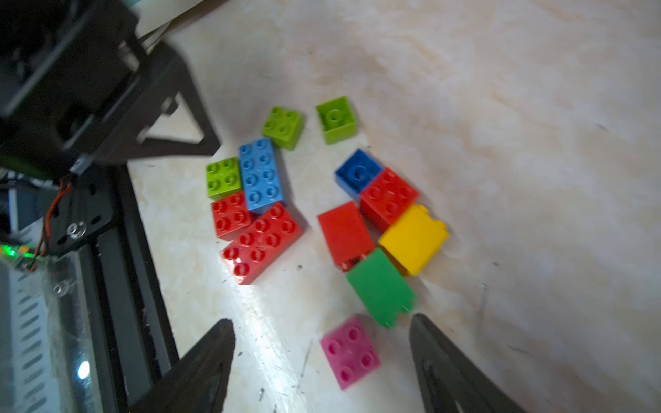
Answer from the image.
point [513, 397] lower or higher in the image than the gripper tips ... lower
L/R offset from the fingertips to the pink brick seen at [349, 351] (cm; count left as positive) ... -1.8
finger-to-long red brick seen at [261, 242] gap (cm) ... 11.2
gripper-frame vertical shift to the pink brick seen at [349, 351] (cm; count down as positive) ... +7.0
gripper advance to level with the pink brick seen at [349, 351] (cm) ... 3.6
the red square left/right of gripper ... left
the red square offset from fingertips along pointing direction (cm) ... 11.3
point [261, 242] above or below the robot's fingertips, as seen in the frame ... above
